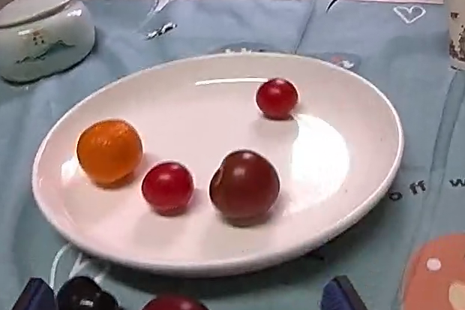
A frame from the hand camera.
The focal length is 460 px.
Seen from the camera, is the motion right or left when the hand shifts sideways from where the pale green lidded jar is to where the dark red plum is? right
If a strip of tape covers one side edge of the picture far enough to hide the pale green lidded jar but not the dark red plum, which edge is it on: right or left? left
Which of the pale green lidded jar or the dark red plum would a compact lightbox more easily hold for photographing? the dark red plum
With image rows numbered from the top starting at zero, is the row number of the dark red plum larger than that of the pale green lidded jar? yes
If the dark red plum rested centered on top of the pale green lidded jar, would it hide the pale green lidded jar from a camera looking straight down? no
